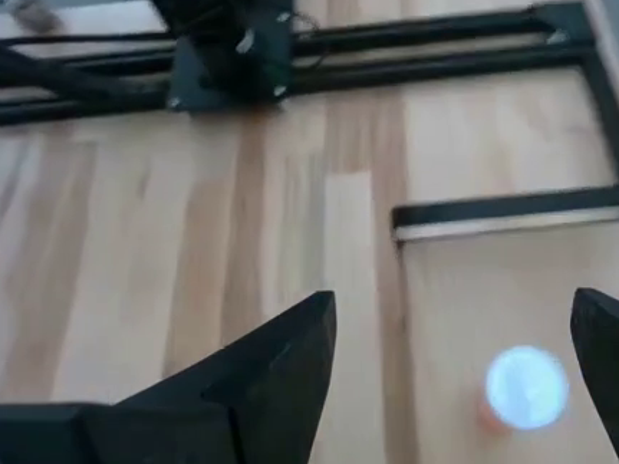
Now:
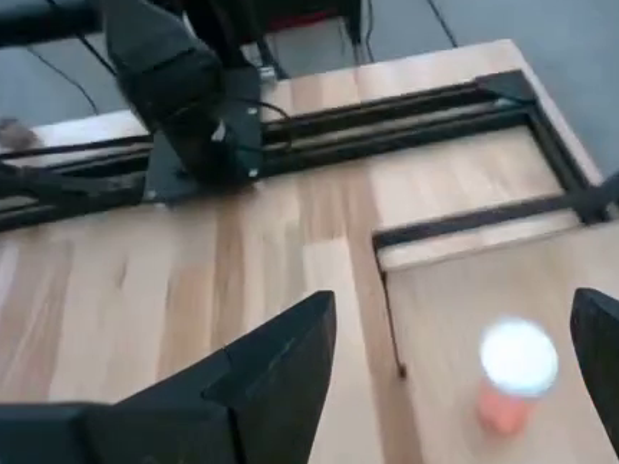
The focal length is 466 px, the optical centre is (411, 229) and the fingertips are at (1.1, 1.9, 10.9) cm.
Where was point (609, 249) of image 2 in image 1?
out of view
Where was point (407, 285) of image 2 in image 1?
[421, 257]
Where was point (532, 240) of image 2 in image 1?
[567, 229]
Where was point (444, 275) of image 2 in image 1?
[462, 251]
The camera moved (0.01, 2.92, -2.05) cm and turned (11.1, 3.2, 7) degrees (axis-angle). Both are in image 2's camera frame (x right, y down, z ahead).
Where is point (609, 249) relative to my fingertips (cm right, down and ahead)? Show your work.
Same point in image 1: out of view, so can't triangulate
Depth: about 25.7 cm
Right of the camera = (x - centre x) * depth / focal length = (609 - 411) * 25.7 / 466 = 10.9 cm
Down from the camera = (y - centre y) * depth / focal length = (249 - 229) * 25.7 / 466 = 1.1 cm
From the fingertips = (right, down, depth) - fingertips = (10.9, 1.1, 25.7) - (1.1, 1.9, 10.9) = (9.8, -0.8, 14.8) cm
Between the fingers? no
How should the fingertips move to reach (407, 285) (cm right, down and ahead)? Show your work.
Same point in image 1: (421, 257)
Lens distortion: small
With the camera's turn undone = (421, 257) rotated by (-11.1, -3.2, -7) degrees = (404, 350)
Shift in y = 350 - 285 = 65 px
Pixels from centre = 350 - 229 = 121 px
Depth = (focal length * move down - pixels from centre * move ahead) / shift = (466 * 2.92 - 121 * (-2.05)) / 65 = (1360.72 - (-248.05)) / 65 = 1608.77 / 65 = 24.8 cm
Right of the camera = (x - centre x) * depth / focal length = (407 - 411) * 24.8 / 466 = -0.2 cm
Down from the camera = (y - centre y) * depth / focal length = (285 - 229) * 24.8 / 466 = 3.0 cm
From the fingertips = (right, down, depth) - fingertips = (-0.2, 3.0, 24.8) - (1.1, 1.9, 10.9) = (-1.3, 1.1, 13.9) cm
Between the fingers? no
